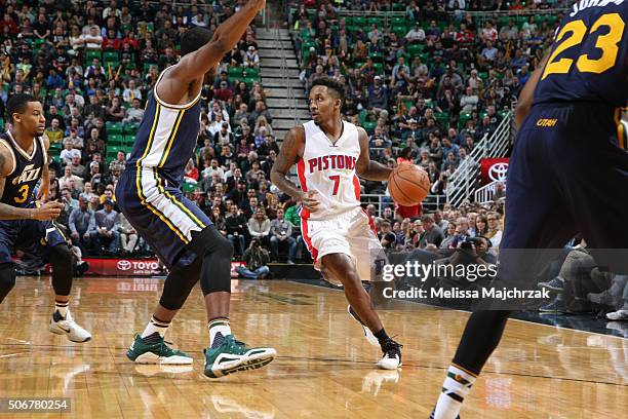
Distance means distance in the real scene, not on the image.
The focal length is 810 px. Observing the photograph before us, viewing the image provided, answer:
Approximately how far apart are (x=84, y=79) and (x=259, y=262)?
6836 millimetres

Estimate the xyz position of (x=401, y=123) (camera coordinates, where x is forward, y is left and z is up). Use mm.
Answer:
(19844, -2158, 2108)

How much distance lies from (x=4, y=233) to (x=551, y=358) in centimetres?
396

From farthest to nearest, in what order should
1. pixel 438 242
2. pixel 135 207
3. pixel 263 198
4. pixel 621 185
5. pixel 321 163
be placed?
pixel 263 198 > pixel 438 242 > pixel 321 163 > pixel 135 207 > pixel 621 185

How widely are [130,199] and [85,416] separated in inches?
62.5

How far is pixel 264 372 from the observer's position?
500 centimetres

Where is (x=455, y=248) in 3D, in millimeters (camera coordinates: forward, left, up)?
(11484, -2009, -548)

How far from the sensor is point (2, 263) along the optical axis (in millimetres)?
5414

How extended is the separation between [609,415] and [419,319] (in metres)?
4.86

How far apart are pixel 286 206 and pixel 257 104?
143 inches

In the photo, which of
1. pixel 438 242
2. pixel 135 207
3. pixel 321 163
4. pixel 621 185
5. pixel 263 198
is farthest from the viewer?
pixel 263 198

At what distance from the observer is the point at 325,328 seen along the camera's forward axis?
7.62 m

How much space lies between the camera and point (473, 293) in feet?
34.1

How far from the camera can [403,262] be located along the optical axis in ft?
40.8

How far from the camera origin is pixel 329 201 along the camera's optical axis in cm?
591

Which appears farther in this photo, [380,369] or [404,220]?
[404,220]

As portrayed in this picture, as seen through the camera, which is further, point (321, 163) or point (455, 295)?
point (455, 295)

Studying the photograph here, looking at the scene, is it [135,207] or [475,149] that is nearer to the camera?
[135,207]

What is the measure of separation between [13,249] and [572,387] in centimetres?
402

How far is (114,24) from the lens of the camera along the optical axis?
2075 centimetres

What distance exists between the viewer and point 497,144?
18891 millimetres

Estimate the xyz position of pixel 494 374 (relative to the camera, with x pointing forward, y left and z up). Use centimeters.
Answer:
(492, -110, -100)

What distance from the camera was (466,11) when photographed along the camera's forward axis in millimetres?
23953
